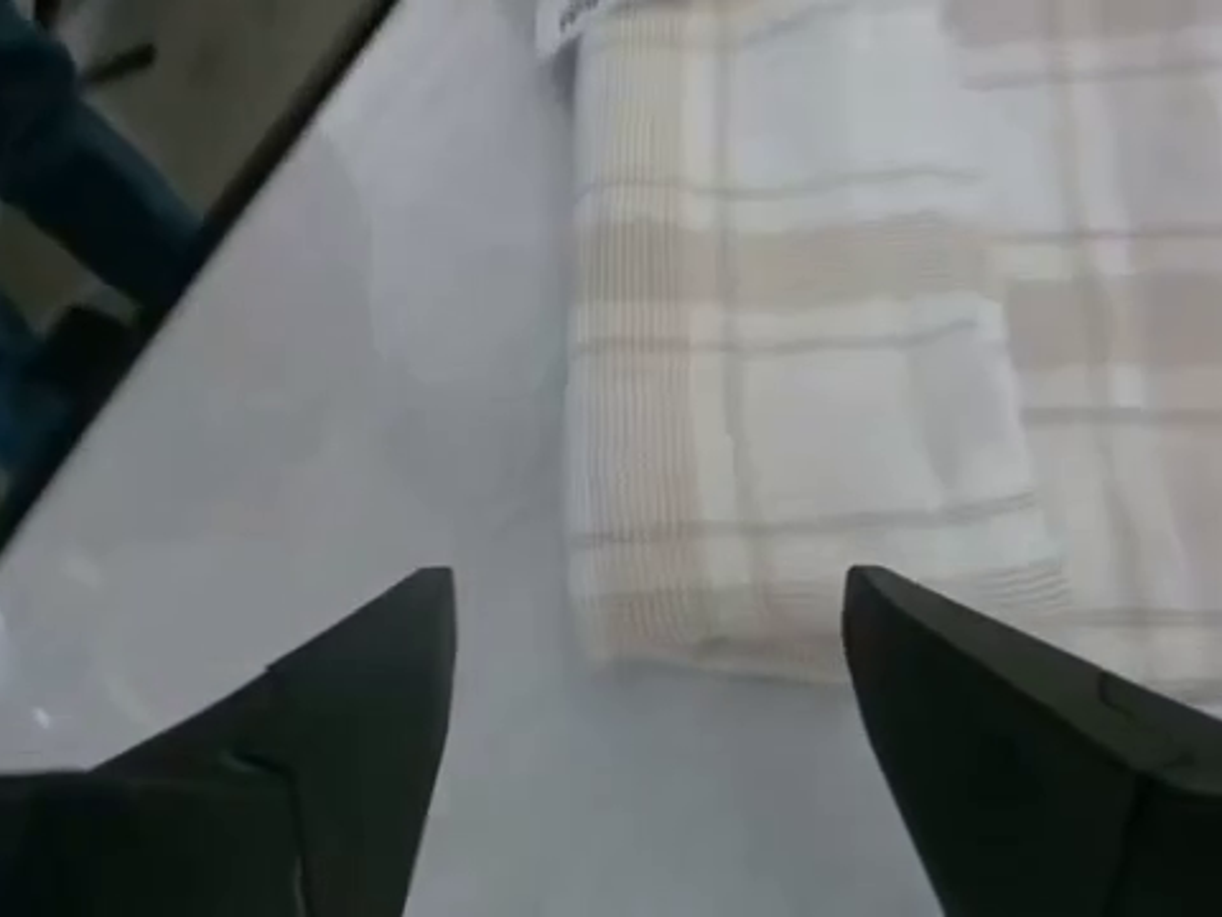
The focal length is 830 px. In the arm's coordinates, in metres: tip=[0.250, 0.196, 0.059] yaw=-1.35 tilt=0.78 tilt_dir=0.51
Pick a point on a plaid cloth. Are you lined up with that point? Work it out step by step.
Plaid cloth: pixel (1167, 123)
Where the gripper would land if it went straight down: (698, 659)
Offset right in the image: about 0.104 m
Offset up in the image: about 0.108 m
Image right, in the arm's axes = (cos(yaw), sin(yaw)) = (cos(-1.35), sin(-1.35)) = (0.219, -0.976)
Image up, in the arm's axes = (-sin(yaw), cos(yaw)) = (0.976, 0.219)
Move = offset right * image right + offset up * image up = 0.104 * (0.219, -0.976) + 0.108 * (0.976, 0.219) = (0.128, -0.078) m
New position = tip + move = (0.250, 0.196) + (0.128, -0.078) = (0.378, 0.118) m
Distance to move = sqrt(0.128^2 + (-0.078)^2) = 0.150 m
Lined up (within 0.02 m)? 0.150 >= 0.02, so no
